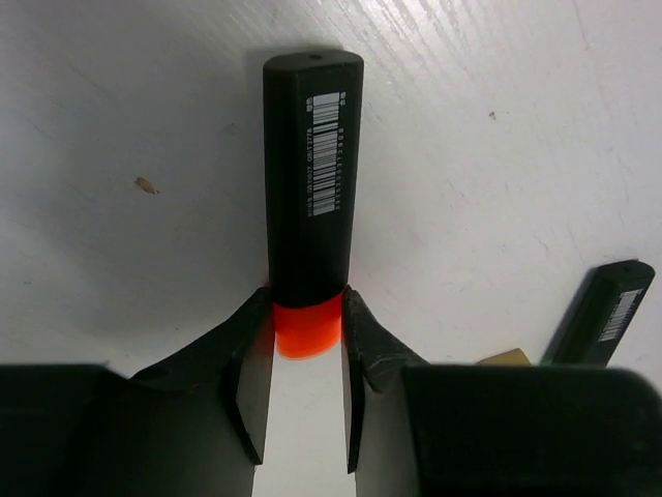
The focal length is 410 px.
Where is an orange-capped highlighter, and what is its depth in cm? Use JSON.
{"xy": [313, 88], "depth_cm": 9.0}
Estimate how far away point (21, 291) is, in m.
0.130
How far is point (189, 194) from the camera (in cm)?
11.8
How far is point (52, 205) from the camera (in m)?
0.113
